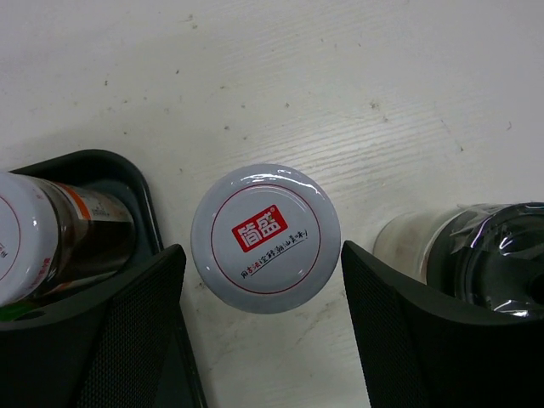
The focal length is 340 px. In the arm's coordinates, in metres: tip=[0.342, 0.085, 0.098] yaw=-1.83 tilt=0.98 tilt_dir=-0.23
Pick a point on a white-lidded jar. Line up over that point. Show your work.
White-lidded jar: pixel (265, 238)
Spot straight below the gripper: (262, 250)
Offset right in the picture ≈ 0.003 m
Offset up in the picture ≈ 0.005 m
Picture right, in the arm's axes = (cos(yaw), sin(yaw)) = (cos(-1.83), sin(-1.83)) = (-0.256, -0.967)
Picture up, in the arm's axes = (-sin(yaw), cos(yaw)) = (0.967, -0.256)
Move = offset right × picture right + offset up × picture up = 0.003 × (-0.256, -0.967) + 0.005 × (0.967, -0.256) = (0.004, -0.004) m
Target = tip + move = (0.342, 0.085) + (0.004, -0.004) = (0.346, 0.081) m
Length of the move = √(0.004² + (-0.004)²) = 0.006 m
Lined up to begin with (within 0.02 m)? 0.006 < 0.02, so yes
